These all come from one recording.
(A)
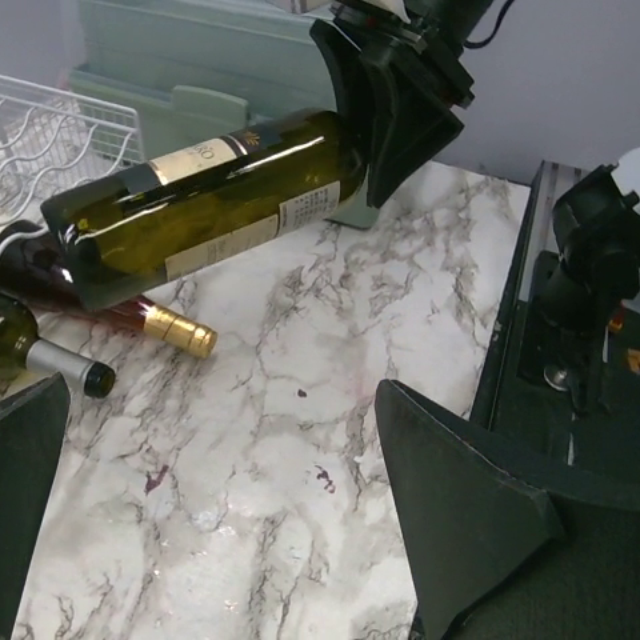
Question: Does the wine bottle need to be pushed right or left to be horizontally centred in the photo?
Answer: right

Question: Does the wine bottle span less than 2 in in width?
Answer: no

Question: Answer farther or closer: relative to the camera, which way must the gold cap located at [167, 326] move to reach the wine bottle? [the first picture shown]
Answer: closer

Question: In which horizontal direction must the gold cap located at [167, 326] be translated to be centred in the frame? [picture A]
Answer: right

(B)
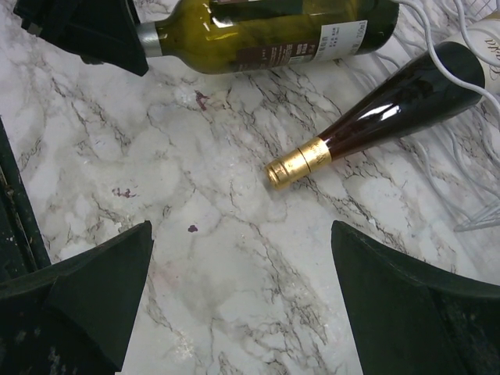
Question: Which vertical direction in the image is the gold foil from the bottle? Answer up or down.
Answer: down

